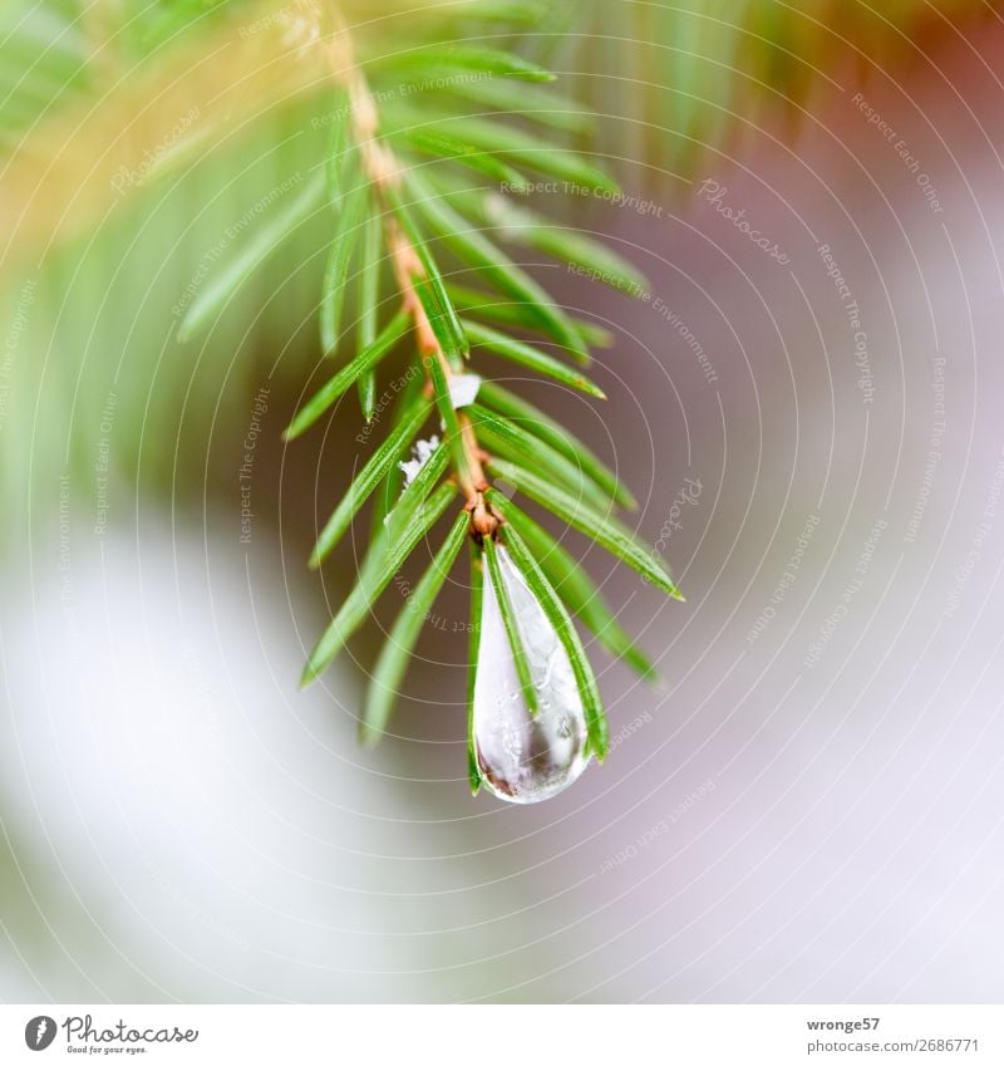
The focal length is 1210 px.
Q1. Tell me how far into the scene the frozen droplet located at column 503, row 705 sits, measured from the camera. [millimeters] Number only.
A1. 69

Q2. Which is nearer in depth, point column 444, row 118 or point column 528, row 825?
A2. point column 444, row 118

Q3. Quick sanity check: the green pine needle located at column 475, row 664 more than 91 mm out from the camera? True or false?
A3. False.

